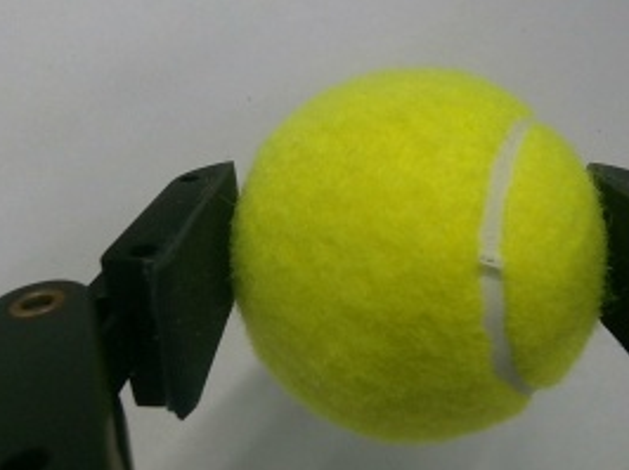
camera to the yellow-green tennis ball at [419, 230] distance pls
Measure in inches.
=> about 3.0 inches
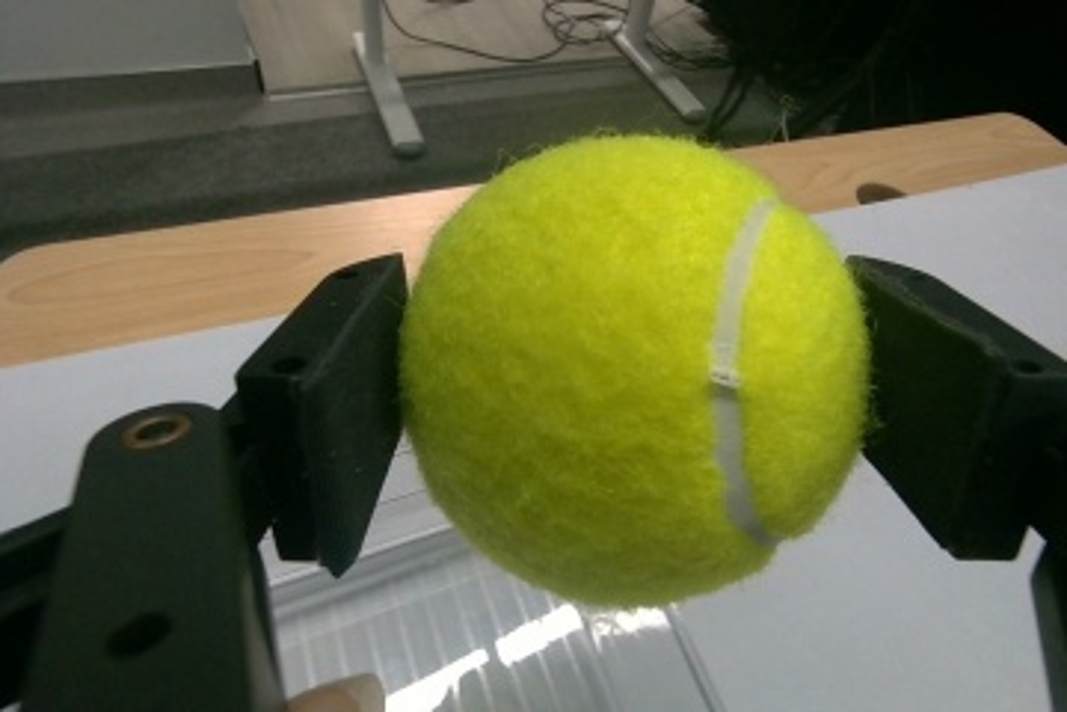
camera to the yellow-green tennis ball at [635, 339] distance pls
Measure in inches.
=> about 3.0 inches
